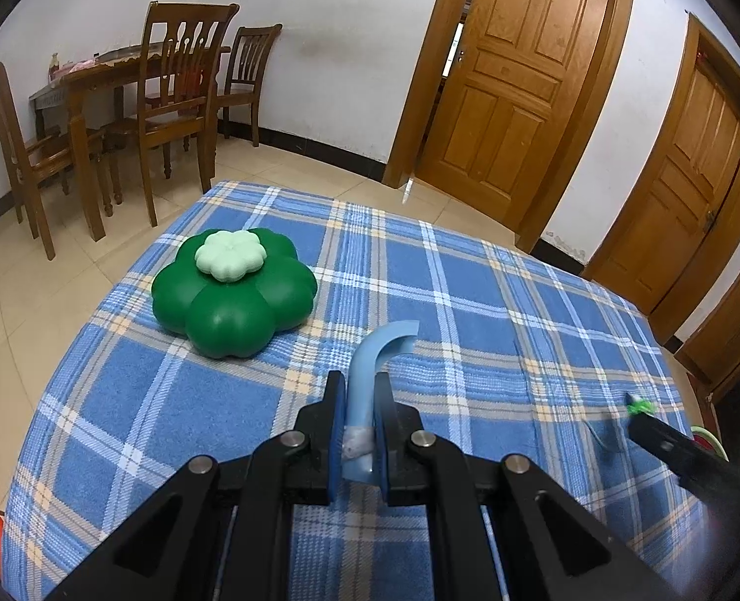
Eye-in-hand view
**Would you say pixel (446, 478) lies more than 8 centimeters from where the camera is? Format: JSON**
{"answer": false}

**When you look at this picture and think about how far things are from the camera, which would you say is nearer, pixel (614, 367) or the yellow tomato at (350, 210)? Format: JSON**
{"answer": null}

**Does the camera see pixel (269, 487) at a greater distance than pixel (442, 330)? Format: JSON**
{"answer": false}

**I need to know which is nearer the camera, pixel (495, 74) or the curved pale-blue plastic strip at (373, 358). Format: JSON**
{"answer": "curved pale-blue plastic strip at (373, 358)"}

